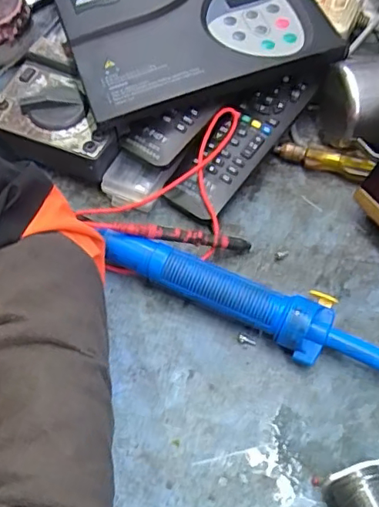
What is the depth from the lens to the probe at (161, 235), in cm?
38.2
